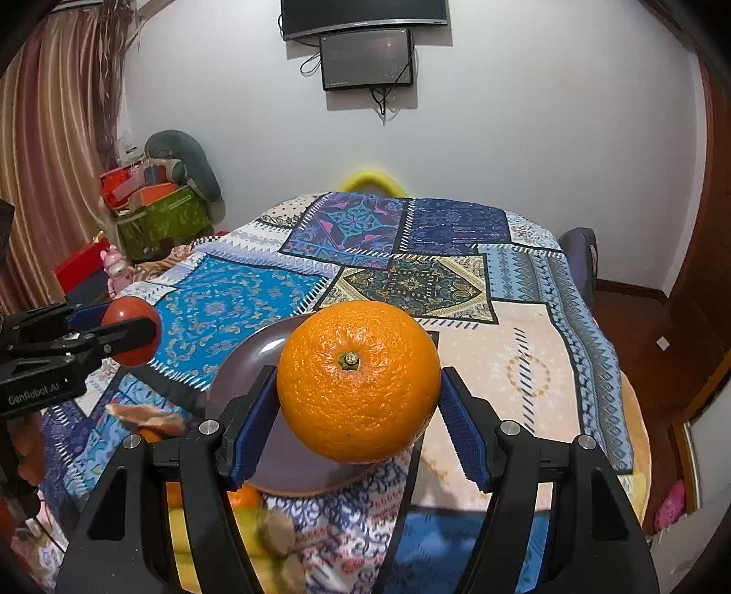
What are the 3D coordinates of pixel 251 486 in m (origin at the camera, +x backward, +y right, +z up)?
(-0.172, -0.081, -0.140)

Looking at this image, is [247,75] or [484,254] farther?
[247,75]

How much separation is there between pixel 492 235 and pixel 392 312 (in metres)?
0.463

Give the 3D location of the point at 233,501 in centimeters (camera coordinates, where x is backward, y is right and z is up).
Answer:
(-15.3, -9.0, -14.4)

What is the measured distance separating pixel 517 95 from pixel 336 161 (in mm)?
935

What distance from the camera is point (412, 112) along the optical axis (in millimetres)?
1033

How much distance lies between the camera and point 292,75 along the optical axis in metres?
1.005

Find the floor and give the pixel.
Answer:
[640, 329]

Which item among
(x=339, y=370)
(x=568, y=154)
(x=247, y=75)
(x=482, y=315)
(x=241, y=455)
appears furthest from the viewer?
(x=247, y=75)

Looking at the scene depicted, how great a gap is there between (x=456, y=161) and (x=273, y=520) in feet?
4.475

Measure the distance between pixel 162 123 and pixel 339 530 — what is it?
208.8 centimetres

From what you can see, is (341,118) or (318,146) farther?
(318,146)

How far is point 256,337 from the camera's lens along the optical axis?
30.3 cm

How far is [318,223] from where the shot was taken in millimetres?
552

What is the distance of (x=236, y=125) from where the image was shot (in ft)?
3.940

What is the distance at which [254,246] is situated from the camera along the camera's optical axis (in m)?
0.516

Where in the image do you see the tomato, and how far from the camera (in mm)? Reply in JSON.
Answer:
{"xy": [137, 355], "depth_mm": 138}

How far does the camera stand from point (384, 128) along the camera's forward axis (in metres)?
1.109

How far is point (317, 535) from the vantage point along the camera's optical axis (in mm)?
155
